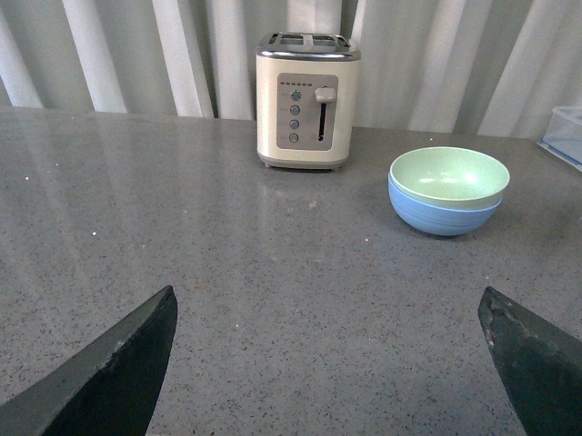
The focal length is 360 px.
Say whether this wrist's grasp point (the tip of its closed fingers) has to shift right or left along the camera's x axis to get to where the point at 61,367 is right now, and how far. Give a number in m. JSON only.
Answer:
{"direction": "left", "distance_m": 0.052}

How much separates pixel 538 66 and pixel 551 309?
22.07 inches

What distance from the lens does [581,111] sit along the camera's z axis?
696 mm

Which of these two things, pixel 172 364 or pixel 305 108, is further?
pixel 305 108

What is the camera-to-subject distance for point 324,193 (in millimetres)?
532

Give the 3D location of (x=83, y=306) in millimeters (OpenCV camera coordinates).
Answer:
(-192, 77, 334)

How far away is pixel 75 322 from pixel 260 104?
1.227ft

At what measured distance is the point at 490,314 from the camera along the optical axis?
0.314 ft

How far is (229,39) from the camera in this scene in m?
0.710

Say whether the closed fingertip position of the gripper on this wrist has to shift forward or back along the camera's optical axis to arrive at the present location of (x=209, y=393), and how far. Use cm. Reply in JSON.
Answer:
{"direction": "forward", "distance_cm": 16.5}

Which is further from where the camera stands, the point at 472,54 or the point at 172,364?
the point at 472,54

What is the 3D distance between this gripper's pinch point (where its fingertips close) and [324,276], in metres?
0.281

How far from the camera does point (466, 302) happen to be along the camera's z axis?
13.97 inches

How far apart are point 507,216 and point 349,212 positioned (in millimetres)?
218

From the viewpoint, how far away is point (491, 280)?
383 mm

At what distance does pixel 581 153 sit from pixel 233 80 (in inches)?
26.45

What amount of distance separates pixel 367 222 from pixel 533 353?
0.393m

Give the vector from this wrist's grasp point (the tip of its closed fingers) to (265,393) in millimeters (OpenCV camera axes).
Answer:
(-28, 105, 166)

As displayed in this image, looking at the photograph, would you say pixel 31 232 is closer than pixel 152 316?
No

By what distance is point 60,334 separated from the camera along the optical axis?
306 mm

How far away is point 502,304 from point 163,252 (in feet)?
1.210

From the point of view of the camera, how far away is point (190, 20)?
706 millimetres

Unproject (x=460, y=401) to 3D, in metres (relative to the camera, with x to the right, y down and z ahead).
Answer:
(0.127, 0.132, 0.268)

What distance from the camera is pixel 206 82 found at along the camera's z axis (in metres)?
0.793

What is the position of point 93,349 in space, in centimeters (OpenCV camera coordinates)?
(-4.0, 2.5, 7.3)

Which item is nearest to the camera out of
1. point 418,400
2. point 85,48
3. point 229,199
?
point 418,400

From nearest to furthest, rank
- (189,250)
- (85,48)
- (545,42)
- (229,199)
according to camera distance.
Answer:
(189,250) < (229,199) < (545,42) < (85,48)
